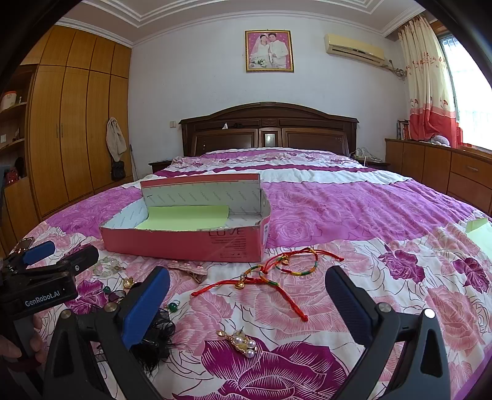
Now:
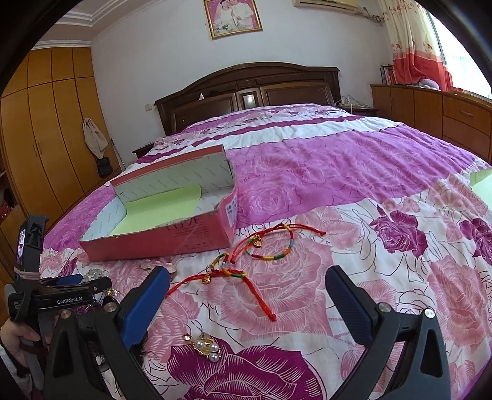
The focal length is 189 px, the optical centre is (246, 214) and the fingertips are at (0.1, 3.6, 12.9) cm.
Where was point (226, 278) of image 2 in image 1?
[259, 286]
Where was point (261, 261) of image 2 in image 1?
[290, 275]
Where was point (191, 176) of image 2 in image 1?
[223, 196]
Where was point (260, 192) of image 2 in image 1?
[285, 222]
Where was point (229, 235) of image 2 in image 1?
[261, 252]
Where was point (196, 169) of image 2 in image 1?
[230, 190]
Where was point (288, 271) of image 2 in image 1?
[315, 284]
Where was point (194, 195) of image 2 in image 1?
[221, 214]
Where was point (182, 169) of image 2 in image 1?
[217, 187]
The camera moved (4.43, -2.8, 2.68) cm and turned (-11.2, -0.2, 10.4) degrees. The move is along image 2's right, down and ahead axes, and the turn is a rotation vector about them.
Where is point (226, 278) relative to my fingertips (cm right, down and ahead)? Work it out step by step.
In image 1: (259, 286)
Lens distortion: small
With the camera's turn undone = (259, 286) rotated by (11.2, 0.2, -10.4) degrees = (268, 243)
Shift in x = 268 - 226 = 42 px
Pixels from centre = 268 - 246 = 22 px
Depth = (focal length * move right - pixels from centre * move ahead) / shift = (189 * 4.43 - 22 * 2.68) / 42 = (837.27 - 58.96) / 42 = 778.31 / 42 = 18.5 cm
Right of the camera ~ -2.1 cm
Down from the camera ~ 6.5 cm
Offset = (right, down, depth) - fingertips = (-2.1, 6.5, 18.5) - (0.1, 3.6, 12.9) = (-2.2, 2.9, 5.6) cm
Between the fingers? no
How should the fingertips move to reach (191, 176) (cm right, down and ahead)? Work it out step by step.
In image 1: (223, 196)
Lens distortion: too large to triangulate
Depth by eye ~ 33.4 cm
Right of the camera ~ -10.1 cm
Down from the camera ~ -7.0 cm
Offset = (right, down, depth) - fingertips = (-10.1, -7.0, 33.4) - (0.1, 3.6, 12.9) = (-10.2, -10.6, 20.5) cm
Between the fingers? no
